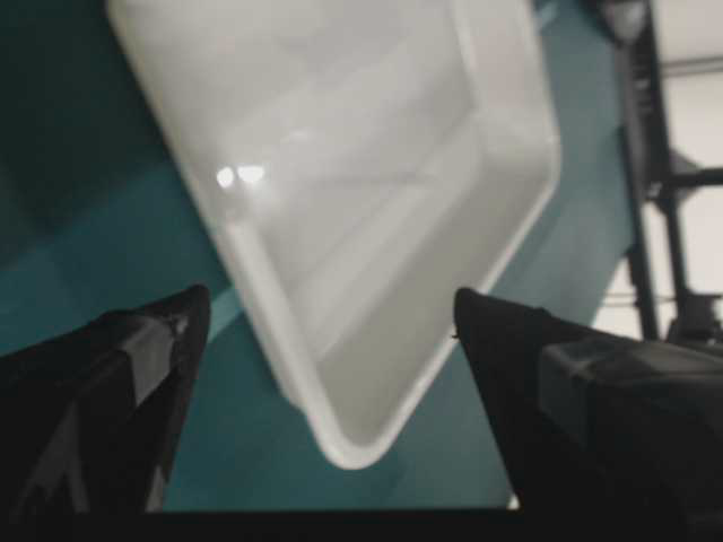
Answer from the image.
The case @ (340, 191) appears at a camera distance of 325 mm.
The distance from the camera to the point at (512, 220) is 408 mm.
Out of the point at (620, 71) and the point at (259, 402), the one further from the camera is the point at (620, 71).
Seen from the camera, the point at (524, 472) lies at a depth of 133 mm.
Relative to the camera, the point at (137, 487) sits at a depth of 124 mm.
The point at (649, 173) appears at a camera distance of 823 mm.
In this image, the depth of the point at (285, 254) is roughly 297 mm.
